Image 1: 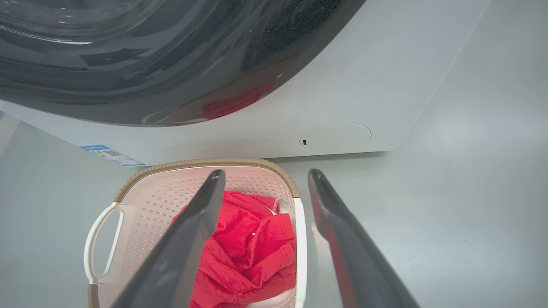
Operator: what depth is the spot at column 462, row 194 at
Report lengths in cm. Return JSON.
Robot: {"result_cm": 32.2}
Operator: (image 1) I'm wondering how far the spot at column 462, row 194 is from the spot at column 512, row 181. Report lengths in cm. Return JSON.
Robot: {"result_cm": 7.9}
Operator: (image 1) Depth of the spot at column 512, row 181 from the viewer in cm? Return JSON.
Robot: {"result_cm": 31.1}
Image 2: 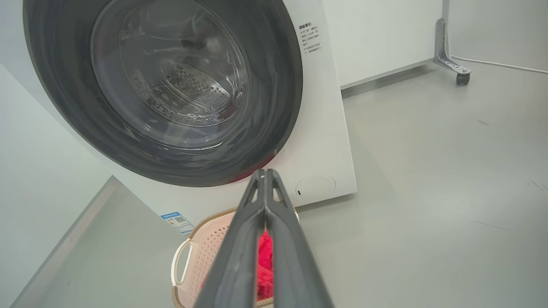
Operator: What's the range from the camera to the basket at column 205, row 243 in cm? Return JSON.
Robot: {"result_cm": 55.7}
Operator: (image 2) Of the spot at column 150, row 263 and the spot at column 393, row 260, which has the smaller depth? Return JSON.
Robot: {"result": "spot at column 393, row 260"}
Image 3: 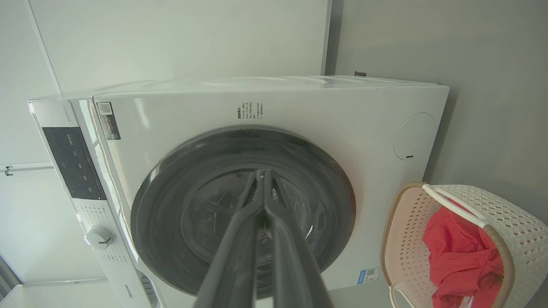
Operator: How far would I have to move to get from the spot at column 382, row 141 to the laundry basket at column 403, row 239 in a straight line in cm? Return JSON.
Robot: {"result_cm": 23.5}
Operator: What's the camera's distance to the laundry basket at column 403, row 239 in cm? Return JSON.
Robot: {"result_cm": 49.0}
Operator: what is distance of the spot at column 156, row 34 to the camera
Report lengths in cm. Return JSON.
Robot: {"result_cm": 84.0}
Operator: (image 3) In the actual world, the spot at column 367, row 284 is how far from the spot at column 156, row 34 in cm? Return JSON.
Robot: {"result_cm": 120.6}
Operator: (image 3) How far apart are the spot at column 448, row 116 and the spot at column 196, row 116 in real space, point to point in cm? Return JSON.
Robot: {"result_cm": 55.7}
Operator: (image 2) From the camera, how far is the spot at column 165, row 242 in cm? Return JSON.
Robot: {"result_cm": 76.6}
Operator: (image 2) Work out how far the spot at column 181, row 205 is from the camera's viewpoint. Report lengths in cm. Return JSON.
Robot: {"result_cm": 61.2}
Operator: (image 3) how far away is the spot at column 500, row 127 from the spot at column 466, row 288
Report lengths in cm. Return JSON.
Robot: {"result_cm": 30.4}
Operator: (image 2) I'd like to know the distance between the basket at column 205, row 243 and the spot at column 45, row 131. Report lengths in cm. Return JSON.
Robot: {"result_cm": 101.5}
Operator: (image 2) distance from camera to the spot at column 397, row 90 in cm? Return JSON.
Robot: {"result_cm": 100.2}
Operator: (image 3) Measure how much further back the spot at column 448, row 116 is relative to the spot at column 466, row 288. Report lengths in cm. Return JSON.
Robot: {"result_cm": 11.3}
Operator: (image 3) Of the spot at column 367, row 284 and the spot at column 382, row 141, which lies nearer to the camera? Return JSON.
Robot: {"result": "spot at column 382, row 141"}
